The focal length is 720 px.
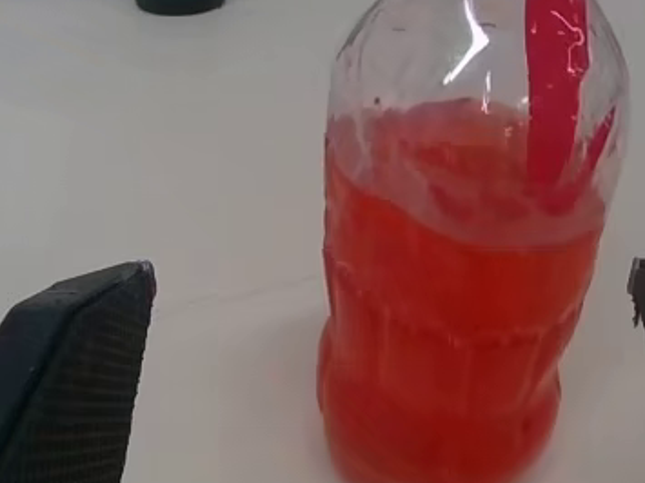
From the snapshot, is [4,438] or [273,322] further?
[273,322]

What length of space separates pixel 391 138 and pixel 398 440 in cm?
7.7

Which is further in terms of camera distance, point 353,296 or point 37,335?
point 353,296

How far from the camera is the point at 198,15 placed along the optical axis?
1.607 feet

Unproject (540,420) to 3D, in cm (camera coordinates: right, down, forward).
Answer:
(5.5, 4.5, 17.9)

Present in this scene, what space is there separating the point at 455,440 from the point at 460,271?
0.05 metres

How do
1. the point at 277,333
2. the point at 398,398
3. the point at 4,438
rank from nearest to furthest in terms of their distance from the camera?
the point at 4,438, the point at 398,398, the point at 277,333

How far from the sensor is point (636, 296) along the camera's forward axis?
0.10 metres

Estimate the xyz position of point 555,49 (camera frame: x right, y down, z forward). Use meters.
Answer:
(0.038, -0.031, 0.113)

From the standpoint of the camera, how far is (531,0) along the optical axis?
0.363 feet

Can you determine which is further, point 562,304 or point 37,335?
point 562,304

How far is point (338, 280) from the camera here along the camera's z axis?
15.5cm

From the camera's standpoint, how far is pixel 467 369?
0.491 ft

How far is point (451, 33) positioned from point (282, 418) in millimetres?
132

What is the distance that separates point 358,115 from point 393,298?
0.125 ft

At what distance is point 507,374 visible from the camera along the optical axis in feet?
0.50

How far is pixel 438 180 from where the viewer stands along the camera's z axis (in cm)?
12.5

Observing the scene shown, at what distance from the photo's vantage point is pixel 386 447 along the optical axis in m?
0.17

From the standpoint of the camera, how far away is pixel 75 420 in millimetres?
73

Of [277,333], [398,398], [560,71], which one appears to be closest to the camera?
[560,71]

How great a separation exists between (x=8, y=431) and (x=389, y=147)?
0.272 ft

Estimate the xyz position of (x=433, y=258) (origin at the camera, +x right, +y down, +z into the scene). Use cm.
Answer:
(2.1, 0.3, 13.4)

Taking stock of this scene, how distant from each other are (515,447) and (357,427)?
0.129 ft
